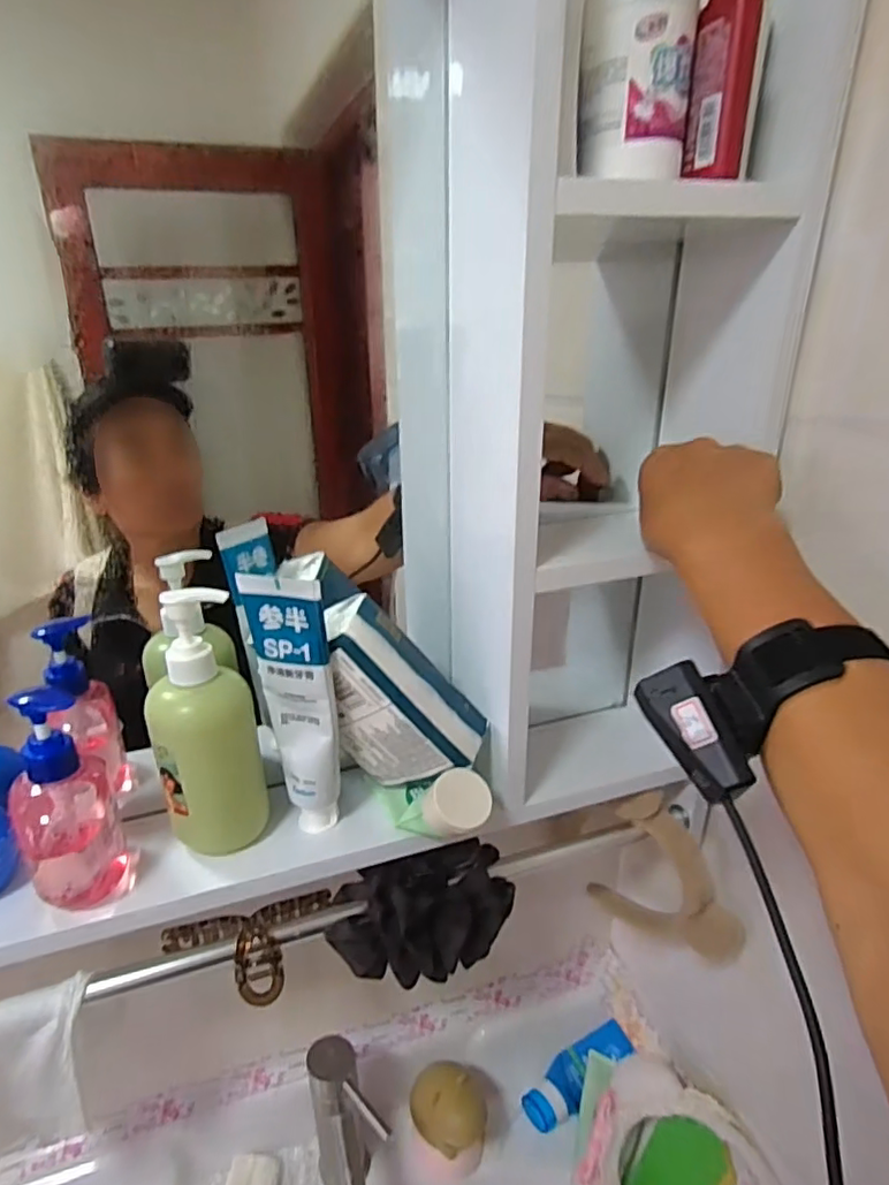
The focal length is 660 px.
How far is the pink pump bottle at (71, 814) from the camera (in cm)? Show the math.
Edges: (23, 693), (95, 908)
True size ≈ 14.4 cm
Apparent size = √((95 - 23)² + (908 - 693)²) = 227 px
Depth = focal length · true size / apparent size = 660 · 14.4 / 227 = 41.9 cm
